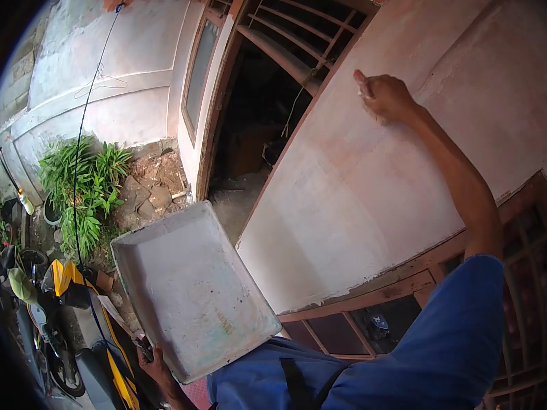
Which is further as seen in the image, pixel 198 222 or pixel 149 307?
pixel 198 222

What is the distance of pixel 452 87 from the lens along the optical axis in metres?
0.249

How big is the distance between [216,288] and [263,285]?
842mm

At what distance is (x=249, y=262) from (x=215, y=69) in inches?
48.06

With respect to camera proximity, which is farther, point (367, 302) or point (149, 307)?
point (367, 302)

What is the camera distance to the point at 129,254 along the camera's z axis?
16.26 inches

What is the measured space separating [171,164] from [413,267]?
2571 millimetres

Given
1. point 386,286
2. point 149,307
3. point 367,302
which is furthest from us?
point 367,302

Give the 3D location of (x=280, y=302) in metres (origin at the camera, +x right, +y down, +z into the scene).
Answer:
(0.028, 0.562, 1.124)

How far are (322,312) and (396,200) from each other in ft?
2.032

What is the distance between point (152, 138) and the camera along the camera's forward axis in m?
2.089

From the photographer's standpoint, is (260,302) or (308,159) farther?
(308,159)

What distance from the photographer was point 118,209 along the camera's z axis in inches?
70.86

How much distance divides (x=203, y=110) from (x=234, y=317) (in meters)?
1.342

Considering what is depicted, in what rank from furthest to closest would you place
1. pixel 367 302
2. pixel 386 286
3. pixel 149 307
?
pixel 367 302, pixel 386 286, pixel 149 307

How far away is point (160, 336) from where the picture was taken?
34.2cm

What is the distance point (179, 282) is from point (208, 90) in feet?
4.011

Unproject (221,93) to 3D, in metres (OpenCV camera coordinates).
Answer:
(-0.344, -0.688, 1.149)

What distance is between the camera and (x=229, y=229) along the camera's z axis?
240.9 centimetres

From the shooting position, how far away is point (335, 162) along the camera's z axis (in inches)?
22.32

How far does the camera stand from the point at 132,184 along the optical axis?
1.981 m

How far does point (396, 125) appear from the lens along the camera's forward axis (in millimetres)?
380

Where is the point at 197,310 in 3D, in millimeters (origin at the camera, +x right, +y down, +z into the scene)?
(-175, 232, 405)
